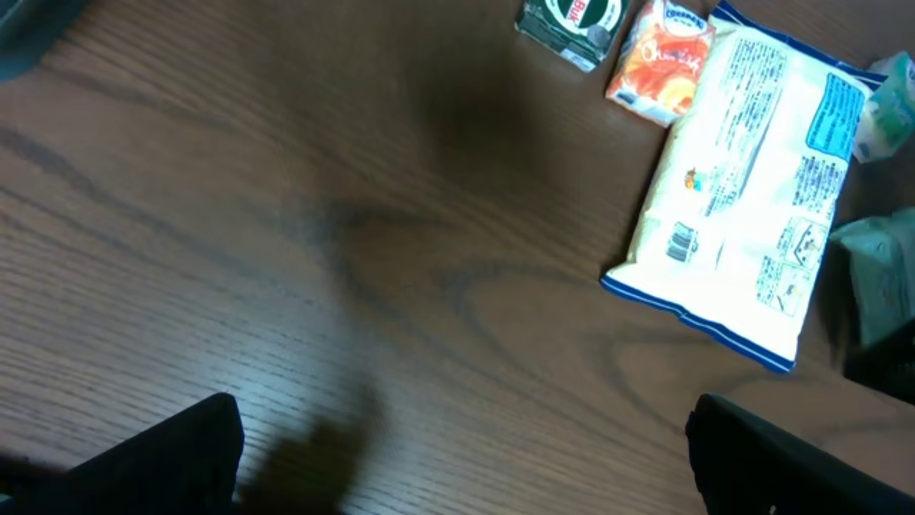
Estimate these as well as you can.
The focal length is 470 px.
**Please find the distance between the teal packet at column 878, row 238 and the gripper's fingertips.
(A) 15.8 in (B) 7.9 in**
(A)

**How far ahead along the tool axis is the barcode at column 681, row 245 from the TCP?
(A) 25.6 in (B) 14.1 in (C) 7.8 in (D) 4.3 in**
(C)

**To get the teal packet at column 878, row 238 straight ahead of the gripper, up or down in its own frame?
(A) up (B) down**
(B)

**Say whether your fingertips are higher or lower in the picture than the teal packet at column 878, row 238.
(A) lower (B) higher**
(A)

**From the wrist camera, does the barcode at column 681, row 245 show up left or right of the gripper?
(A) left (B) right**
(B)

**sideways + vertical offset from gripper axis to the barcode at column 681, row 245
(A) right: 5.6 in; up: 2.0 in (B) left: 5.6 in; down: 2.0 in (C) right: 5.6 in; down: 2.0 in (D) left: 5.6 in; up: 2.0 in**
(C)

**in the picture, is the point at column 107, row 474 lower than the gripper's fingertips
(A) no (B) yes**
(B)

